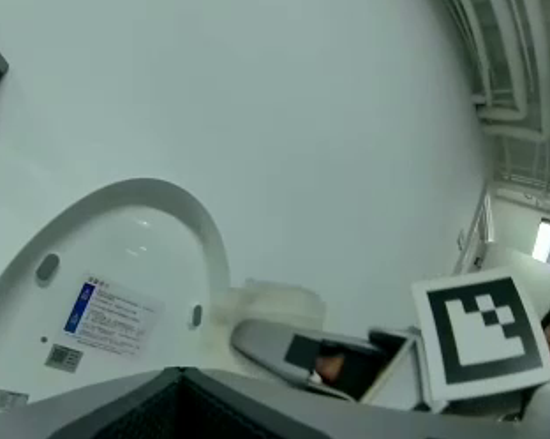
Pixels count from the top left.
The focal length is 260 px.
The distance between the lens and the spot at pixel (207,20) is 492 millimeters.
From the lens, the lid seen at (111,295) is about 322 millimeters away.
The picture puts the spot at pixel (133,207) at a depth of 343 millimeters.
